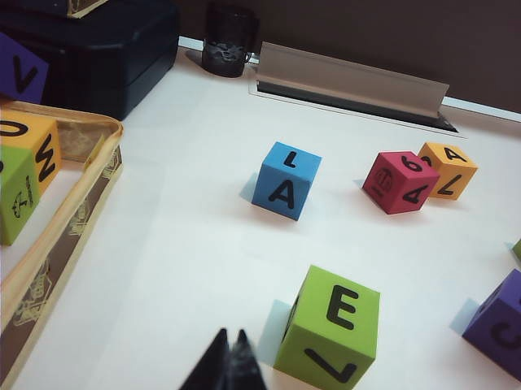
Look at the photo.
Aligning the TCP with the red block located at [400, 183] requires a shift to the right.
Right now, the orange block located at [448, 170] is 42.2 cm from the gripper tips.
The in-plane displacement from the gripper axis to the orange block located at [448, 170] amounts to 22.2 cm to the right and 10.9 cm down.
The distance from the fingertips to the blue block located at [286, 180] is 25.8 cm.
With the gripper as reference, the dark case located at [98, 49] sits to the left.
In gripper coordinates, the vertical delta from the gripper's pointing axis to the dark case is 2.8 cm up.
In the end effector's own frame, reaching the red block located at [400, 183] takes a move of 14.8 cm to the right, 10.0 cm down and 28.8 cm forward.
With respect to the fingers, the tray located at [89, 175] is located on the left.
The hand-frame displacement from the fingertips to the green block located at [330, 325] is 4.5 cm to the right, 9.0 cm down and 8.7 cm forward.
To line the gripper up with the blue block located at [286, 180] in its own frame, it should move 2.4 cm to the right and 7.6 cm down.
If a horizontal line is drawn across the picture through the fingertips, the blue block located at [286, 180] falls above it.
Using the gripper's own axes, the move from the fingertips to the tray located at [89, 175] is 12.6 cm to the left, 4.2 cm down and 18.5 cm forward.
